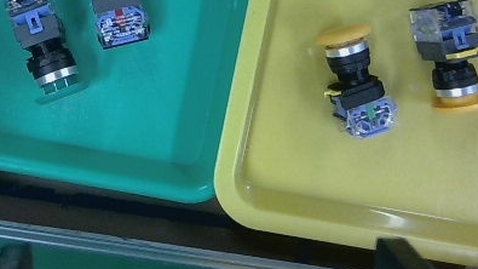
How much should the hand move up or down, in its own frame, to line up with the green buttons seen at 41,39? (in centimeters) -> Shift 4.2 cm up.
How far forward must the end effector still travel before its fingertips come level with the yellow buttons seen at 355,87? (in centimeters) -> 22.6 cm.
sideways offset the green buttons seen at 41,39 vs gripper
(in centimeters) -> Close to 8.8 cm left.
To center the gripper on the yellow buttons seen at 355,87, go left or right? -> The yellow buttons seen at 355,87? right.
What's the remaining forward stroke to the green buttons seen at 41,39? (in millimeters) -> The green buttons seen at 41,39 is 208 mm ahead.
